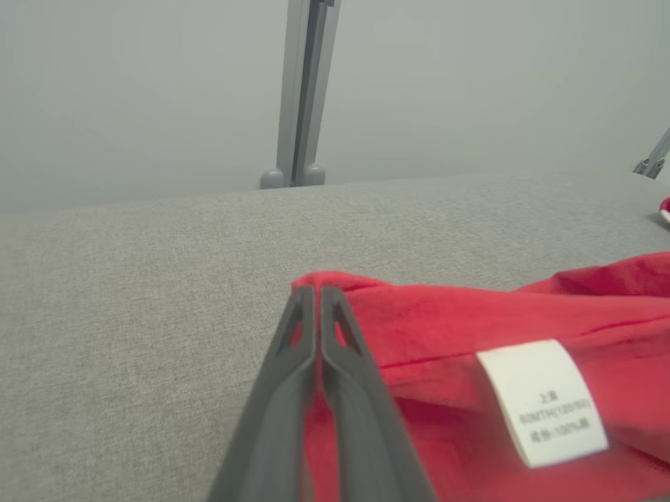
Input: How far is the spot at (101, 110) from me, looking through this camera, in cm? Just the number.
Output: 45.7
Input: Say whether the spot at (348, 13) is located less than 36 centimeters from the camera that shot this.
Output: No.
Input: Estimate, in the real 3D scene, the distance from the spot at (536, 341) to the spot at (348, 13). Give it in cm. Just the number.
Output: 52.5
